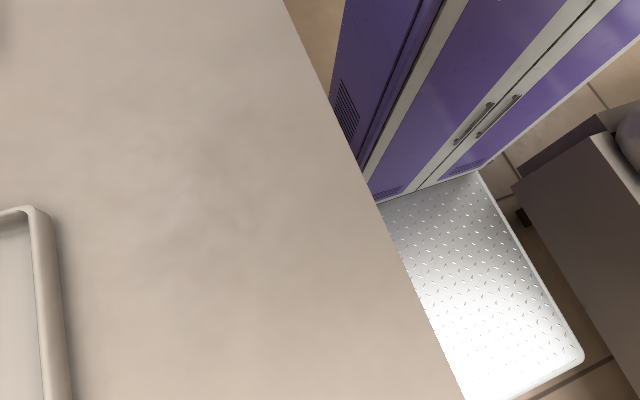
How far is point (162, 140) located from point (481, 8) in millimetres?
345

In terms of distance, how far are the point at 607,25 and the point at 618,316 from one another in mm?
760

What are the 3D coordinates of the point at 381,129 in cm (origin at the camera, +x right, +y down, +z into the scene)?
(9.6, -11.0, 50.9)

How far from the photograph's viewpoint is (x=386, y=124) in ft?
1.617

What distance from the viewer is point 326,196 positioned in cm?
30.7

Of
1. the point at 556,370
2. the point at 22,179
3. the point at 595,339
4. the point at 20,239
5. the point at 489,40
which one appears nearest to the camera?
the point at 20,239

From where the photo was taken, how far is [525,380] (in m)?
0.826

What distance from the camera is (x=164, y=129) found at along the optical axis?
31.7 centimetres

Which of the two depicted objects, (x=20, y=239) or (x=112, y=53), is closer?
(x=20, y=239)

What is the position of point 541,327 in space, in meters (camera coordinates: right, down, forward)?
(0.598, 0.344, 0.878)

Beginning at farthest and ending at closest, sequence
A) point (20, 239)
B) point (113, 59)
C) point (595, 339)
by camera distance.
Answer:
point (595, 339)
point (113, 59)
point (20, 239)

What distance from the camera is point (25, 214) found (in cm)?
25.8

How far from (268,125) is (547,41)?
1.320 feet

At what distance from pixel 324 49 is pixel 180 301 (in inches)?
54.13

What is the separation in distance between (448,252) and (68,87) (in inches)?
35.62

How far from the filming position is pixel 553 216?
36.66 inches

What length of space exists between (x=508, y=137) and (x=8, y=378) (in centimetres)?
91.8

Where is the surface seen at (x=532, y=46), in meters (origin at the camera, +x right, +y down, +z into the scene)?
(0.286, -0.207, 0.438)

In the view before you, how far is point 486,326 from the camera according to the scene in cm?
86.5

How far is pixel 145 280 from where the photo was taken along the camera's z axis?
0.871ft

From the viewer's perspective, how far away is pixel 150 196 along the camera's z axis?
29.1 cm

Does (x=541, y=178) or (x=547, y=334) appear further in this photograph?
(x=541, y=178)

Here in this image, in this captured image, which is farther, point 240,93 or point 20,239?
point 240,93
